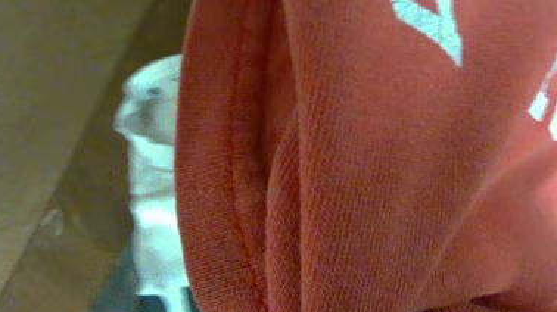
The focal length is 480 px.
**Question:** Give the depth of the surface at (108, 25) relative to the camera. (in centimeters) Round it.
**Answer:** That's 43 centimetres.

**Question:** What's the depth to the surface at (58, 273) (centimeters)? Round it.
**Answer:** It's 42 centimetres away.

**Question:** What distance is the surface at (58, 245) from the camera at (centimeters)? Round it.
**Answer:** I'd say 43 centimetres.

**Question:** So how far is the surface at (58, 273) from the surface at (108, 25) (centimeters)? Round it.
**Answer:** Estimated: 22 centimetres.

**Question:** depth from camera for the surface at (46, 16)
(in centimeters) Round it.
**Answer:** Its depth is about 39 centimetres.

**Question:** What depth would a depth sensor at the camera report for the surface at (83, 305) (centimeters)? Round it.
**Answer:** It's roughly 41 centimetres from the lens.

